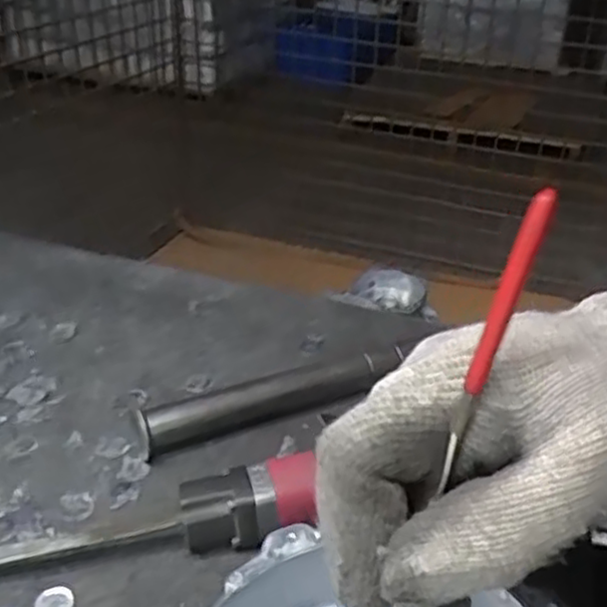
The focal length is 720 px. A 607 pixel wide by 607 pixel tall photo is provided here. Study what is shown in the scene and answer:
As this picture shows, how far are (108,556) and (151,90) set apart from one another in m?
1.736

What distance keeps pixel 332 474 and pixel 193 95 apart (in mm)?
2040

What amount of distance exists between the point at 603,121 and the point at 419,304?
702 mm

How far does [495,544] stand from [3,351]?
33.5cm

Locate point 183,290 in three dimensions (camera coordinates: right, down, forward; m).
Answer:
(-0.080, -0.009, 0.499)

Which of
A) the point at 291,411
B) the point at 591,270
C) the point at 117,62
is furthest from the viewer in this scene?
the point at 591,270

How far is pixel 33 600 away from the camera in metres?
0.296

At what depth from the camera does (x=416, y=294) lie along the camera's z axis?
1.239 meters

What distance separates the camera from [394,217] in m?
1.955

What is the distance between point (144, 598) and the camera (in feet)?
0.979

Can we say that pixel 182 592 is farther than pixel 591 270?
No

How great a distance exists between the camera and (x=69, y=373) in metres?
0.420

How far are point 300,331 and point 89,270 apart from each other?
6.22 inches

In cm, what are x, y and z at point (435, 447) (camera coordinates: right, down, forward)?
(4.0, 4.4, 21.8)

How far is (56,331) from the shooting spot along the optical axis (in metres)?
0.457

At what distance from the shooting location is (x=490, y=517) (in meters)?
0.202

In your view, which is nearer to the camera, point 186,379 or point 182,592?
point 182,592

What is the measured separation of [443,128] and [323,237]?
20.84 inches

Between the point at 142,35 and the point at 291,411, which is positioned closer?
the point at 291,411

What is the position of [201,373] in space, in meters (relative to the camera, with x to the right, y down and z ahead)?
(-0.058, 0.040, 0.424)

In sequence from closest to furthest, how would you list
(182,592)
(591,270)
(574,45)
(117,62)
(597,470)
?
1. (597,470)
2. (182,592)
3. (574,45)
4. (117,62)
5. (591,270)

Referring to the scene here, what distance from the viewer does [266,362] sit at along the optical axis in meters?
0.435

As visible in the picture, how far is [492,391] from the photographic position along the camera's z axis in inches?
8.35
